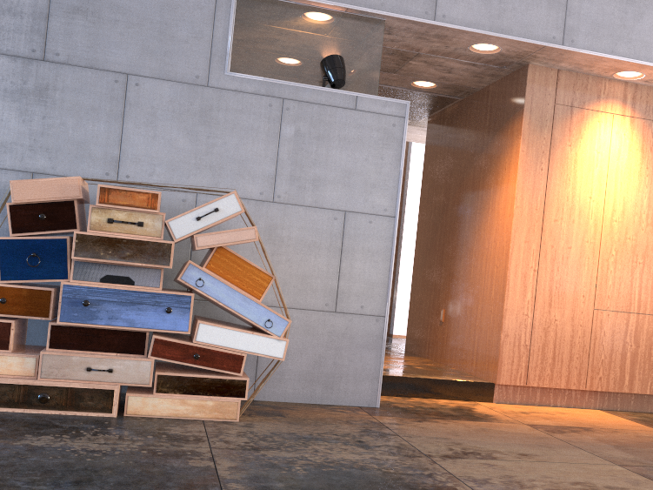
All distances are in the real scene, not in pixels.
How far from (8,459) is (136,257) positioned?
1383mm

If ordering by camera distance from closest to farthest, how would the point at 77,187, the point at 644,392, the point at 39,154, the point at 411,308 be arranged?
the point at 77,187
the point at 39,154
the point at 644,392
the point at 411,308

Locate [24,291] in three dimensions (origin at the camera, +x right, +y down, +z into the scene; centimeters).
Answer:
(-163, 25, 421)

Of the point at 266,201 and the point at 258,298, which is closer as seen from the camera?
the point at 258,298

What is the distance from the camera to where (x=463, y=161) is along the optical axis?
7.25 metres

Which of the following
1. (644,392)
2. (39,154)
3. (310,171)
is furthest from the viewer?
(644,392)

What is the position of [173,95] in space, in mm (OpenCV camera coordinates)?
(-986, -962, 5070)

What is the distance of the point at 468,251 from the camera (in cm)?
690

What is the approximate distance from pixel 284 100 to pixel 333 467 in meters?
2.66

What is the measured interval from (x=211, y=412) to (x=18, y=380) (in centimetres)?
102

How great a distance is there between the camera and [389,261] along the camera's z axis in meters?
5.35

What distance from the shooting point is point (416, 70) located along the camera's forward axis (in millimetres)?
6690

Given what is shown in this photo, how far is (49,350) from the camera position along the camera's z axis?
4.22 meters

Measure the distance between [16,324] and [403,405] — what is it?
2.67 m

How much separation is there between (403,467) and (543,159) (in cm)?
338

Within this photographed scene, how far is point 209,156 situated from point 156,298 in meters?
1.21

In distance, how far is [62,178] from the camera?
423 centimetres

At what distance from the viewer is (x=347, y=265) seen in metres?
5.29

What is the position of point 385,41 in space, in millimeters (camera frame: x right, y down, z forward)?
(454, -1558, 5983)

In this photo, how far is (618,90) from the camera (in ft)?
20.7

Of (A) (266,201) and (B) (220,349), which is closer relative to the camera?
(B) (220,349)

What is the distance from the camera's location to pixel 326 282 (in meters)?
5.25

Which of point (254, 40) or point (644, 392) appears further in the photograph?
point (644, 392)
